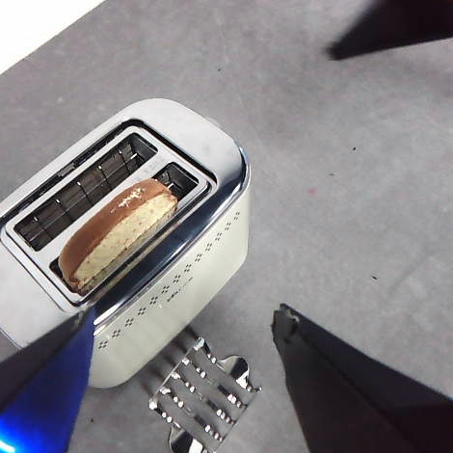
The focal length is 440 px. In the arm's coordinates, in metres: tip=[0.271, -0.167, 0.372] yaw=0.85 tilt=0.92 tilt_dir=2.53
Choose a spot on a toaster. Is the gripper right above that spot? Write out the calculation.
Toaster: at (176, 281)
Spot straight below the gripper: (238, 447)
Offset right in the image: about -0.039 m
Offset up in the image: about 0.114 m
Image right, in the arm's axes = (cos(yaw), sin(yaw)) = (cos(0.85), sin(0.85)) = (0.660, 0.751)
Image up, in the arm's axes = (-sin(yaw), cos(yaw)) = (-0.751, 0.660)
Move = offset right * image right + offset up * image up = -0.039 * (0.660, 0.751) + 0.114 * (-0.751, 0.660) = (-0.111, 0.046) m
Goal = tip + move = (0.271, -0.167) + (-0.111, 0.046) = (0.160, -0.121) m
Distance to move = sqrt((-0.111)^2 + 0.046^2) = 0.120 m
Lined up (within 0.02 m)? 0.120 >= 0.02, so no
